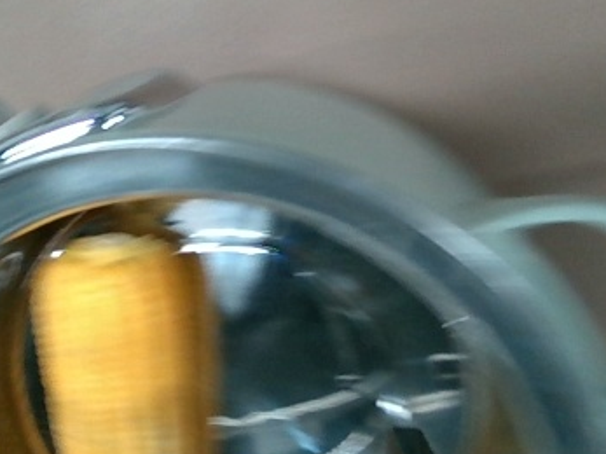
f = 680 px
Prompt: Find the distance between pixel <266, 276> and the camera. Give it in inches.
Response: 9.8 inches

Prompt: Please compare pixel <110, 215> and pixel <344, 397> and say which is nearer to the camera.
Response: pixel <110, 215>

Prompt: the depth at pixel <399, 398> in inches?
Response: 9.6 inches

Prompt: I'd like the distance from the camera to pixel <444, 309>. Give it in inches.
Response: 7.2 inches

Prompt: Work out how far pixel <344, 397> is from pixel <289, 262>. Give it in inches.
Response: 2.2 inches

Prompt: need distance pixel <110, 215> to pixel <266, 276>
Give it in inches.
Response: 2.7 inches

